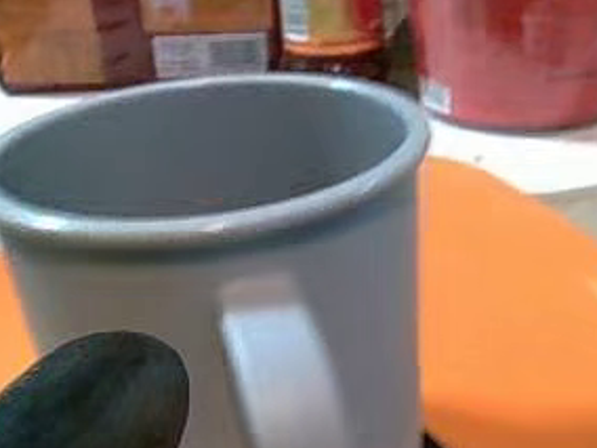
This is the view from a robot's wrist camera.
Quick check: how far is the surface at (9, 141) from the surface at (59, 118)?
1.6 centimetres.
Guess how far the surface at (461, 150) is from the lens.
40.3 centimetres.
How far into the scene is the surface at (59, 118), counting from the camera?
18.7 centimetres.
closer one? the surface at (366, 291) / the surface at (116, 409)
The surface at (116, 409).
